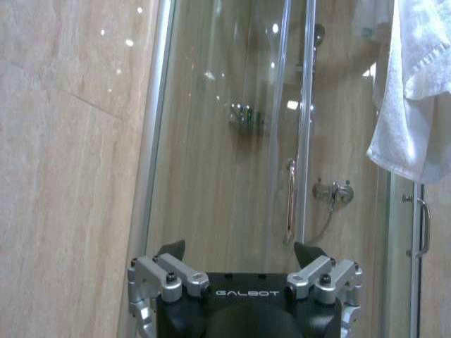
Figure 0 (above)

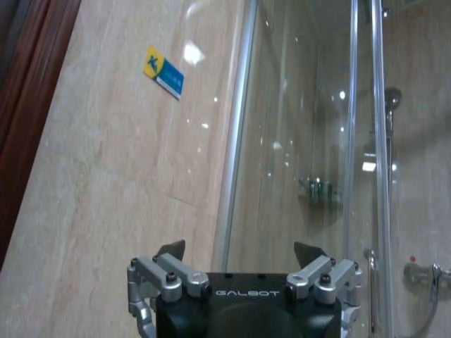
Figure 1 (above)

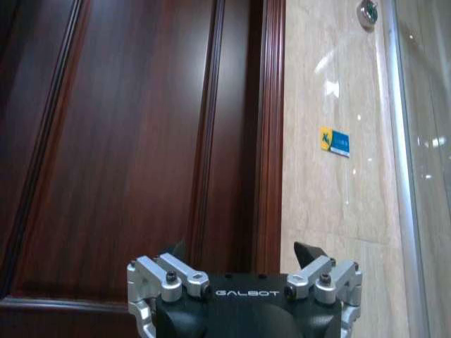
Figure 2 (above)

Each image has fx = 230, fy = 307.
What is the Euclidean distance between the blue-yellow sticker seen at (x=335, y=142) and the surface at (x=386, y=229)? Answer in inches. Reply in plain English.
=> The surface at (x=386, y=229) lies at a distance from the blue-yellow sticker seen at (x=335, y=142) of about 10.7 inches.
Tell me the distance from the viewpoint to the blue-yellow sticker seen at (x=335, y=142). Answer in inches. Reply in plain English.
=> The blue-yellow sticker seen at (x=335, y=142) has a depth from the camera of 29.7 inches.
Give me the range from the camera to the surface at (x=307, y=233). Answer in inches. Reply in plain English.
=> The z-distance from the camera to the surface at (x=307, y=233) is 25.6 inches.
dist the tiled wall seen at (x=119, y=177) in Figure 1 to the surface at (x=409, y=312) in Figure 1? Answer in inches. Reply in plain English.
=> A string stretched from the tiled wall seen at (x=119, y=177) in Figure 1 to the surface at (x=409, y=312) in Figure 1 would measure 49.9 inches.
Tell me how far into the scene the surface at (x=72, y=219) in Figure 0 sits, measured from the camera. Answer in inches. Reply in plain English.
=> Looking through the camera, the surface at (x=72, y=219) in Figure 0 is about 18.6 inches away.
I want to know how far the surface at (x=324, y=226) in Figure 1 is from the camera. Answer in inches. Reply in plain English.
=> The photo places the surface at (x=324, y=226) in Figure 1 at a depth of 23.6 inches.
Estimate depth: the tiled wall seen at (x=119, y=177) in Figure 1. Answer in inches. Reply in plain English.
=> The tiled wall seen at (x=119, y=177) in Figure 1 is at a depth of 19.6 inches.
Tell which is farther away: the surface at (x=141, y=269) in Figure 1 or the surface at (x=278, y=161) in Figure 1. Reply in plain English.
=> In terms of distance to the camera, between the surface at (x=141, y=269) in Figure 1 and the surface at (x=278, y=161) in Figure 1 the larger belongs to the surface at (x=278, y=161) in Figure 1.
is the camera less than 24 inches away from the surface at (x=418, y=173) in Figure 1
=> No.
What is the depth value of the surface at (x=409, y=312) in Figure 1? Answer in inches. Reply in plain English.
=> The distance between the lens and the surface at (x=409, y=312) in Figure 1 is 40.5 inches.
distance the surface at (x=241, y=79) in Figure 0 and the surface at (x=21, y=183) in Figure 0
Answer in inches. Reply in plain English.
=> From the surface at (x=241, y=79) in Figure 0 to the surface at (x=21, y=183) in Figure 0 it is 19.6 inches.
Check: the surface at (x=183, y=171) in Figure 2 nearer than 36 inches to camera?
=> Yes.
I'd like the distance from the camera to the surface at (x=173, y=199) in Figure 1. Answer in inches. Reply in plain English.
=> From the look of it, the surface at (x=173, y=199) in Figure 1 is 23.7 inches from the camera.
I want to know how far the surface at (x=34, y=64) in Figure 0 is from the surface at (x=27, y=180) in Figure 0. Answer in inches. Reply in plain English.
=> The distance of the surface at (x=34, y=64) in Figure 0 from the surface at (x=27, y=180) in Figure 0 is about 6.1 inches.
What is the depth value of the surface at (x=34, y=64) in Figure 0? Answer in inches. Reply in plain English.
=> The z-distance from the camera to the surface at (x=34, y=64) in Figure 0 is 15.9 inches.
